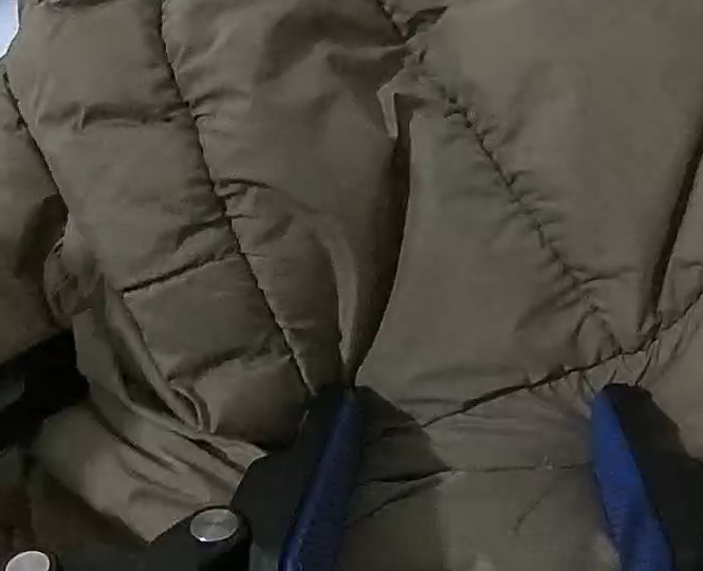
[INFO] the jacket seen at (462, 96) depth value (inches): 4.5
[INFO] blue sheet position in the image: not visible
